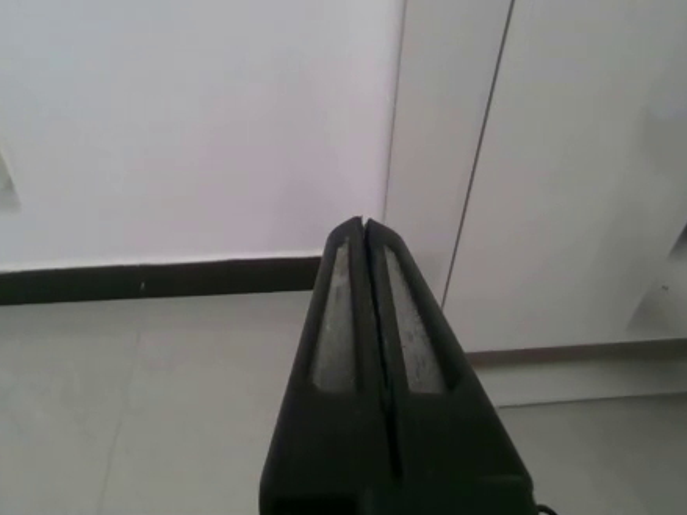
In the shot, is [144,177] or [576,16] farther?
[144,177]

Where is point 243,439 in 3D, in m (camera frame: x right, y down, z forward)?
(-0.128, 0.229, 0.636)

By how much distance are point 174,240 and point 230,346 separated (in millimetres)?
173

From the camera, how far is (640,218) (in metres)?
0.51

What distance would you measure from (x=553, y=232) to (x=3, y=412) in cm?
69.0

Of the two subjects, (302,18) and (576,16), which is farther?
(302,18)

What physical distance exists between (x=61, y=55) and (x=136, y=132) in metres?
0.11

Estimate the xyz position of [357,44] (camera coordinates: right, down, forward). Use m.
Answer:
(0.015, -0.250, 0.599)

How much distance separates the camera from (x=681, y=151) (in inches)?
18.13

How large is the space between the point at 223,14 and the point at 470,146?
1.075 feet

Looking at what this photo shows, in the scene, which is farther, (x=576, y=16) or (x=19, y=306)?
(x=19, y=306)

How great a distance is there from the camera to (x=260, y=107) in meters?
0.63

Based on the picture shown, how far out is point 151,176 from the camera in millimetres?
656

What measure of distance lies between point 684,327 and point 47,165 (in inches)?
32.92

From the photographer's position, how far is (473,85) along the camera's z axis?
1.285 feet

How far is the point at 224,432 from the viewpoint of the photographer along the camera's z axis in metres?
0.64

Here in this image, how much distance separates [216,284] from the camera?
76.3cm

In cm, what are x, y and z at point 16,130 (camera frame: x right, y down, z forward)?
(-39.6, -15.3, 59.3)

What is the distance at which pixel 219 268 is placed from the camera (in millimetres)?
749

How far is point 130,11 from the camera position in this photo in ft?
1.78

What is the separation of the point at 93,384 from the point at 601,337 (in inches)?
25.70

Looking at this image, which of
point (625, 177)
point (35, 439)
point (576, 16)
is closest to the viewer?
point (576, 16)

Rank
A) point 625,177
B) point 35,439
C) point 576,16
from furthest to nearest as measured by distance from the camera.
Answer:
point 35,439, point 625,177, point 576,16
